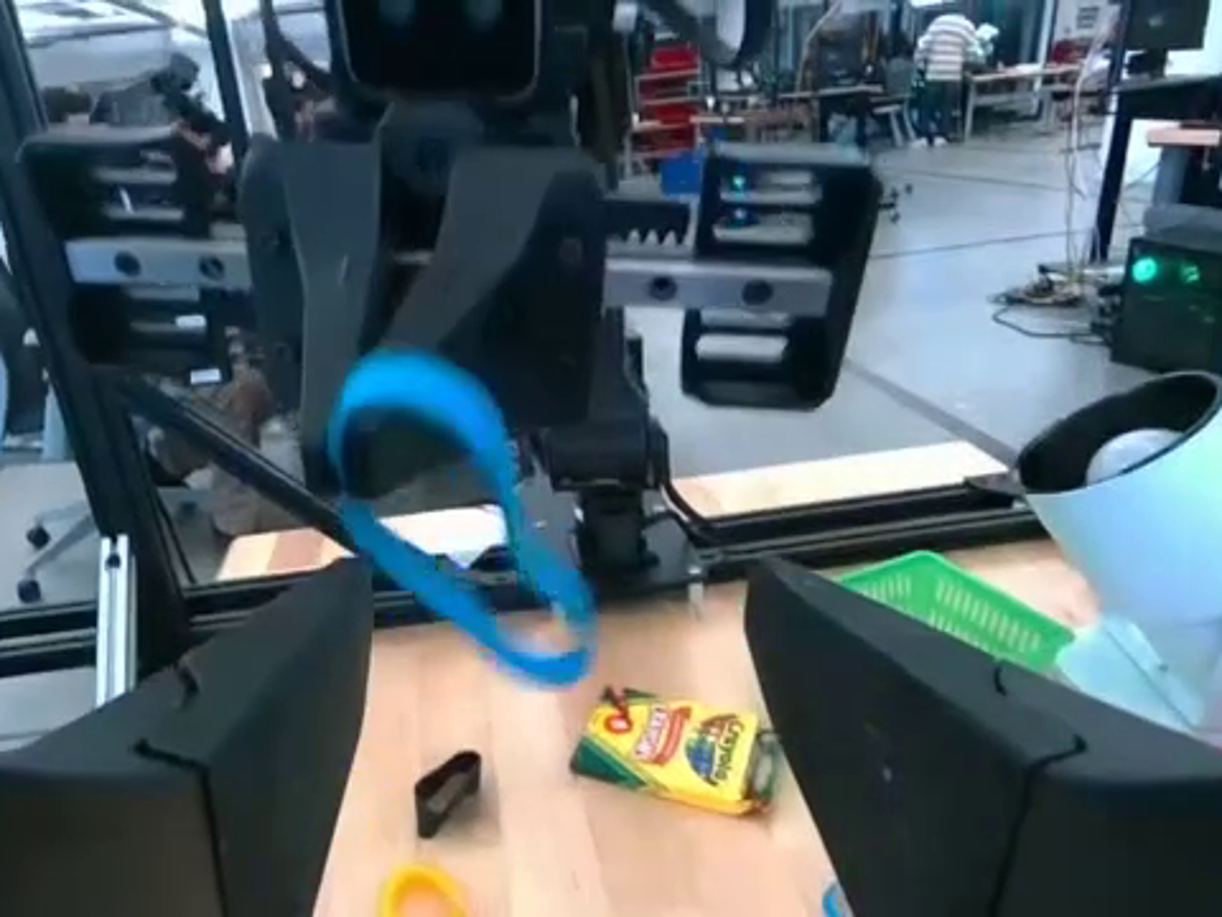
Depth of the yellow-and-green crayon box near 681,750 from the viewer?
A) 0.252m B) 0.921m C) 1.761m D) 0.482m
D
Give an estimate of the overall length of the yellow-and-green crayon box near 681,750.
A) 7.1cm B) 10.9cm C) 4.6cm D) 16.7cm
B
